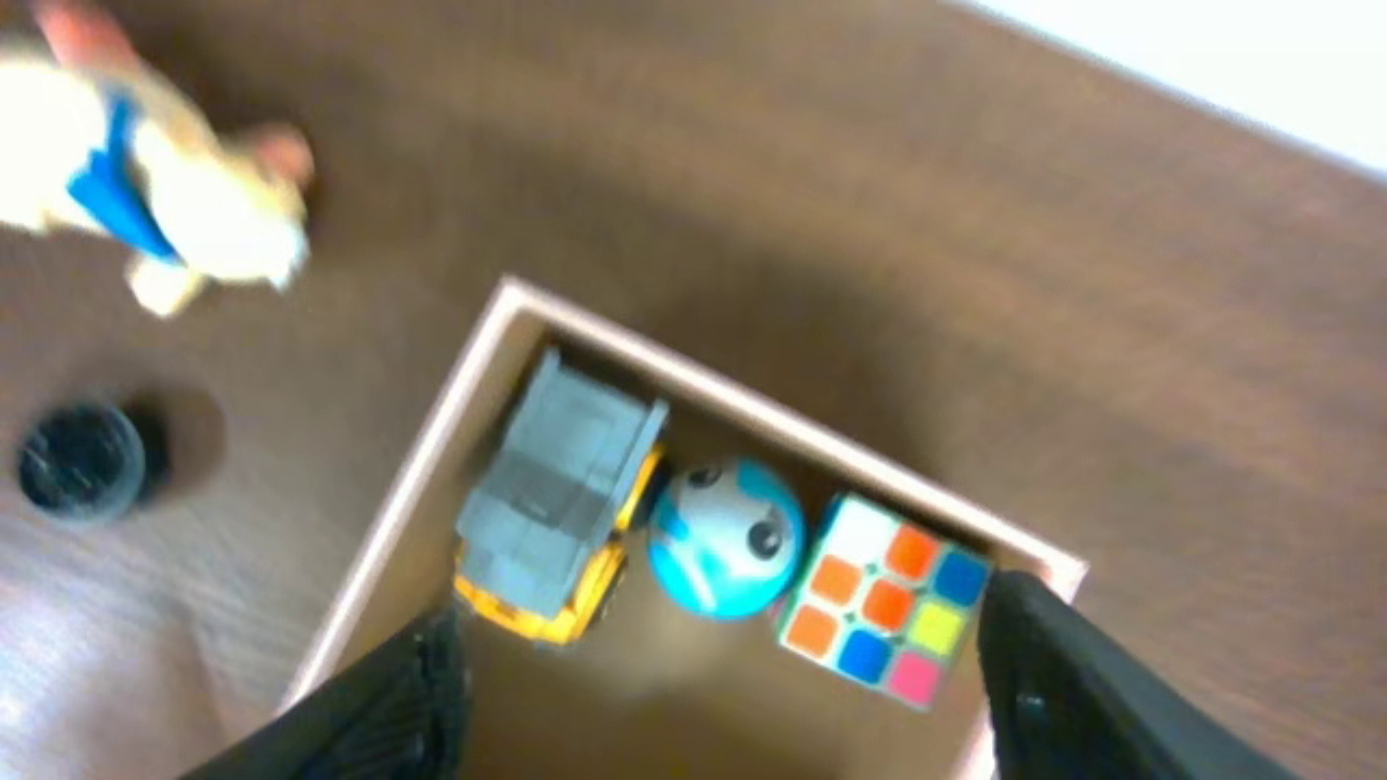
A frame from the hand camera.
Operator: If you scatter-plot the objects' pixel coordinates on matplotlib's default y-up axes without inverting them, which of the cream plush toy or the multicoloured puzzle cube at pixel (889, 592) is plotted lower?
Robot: the cream plush toy
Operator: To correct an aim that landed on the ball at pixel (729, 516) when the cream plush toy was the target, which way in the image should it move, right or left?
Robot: left
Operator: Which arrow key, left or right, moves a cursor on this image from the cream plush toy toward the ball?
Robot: right
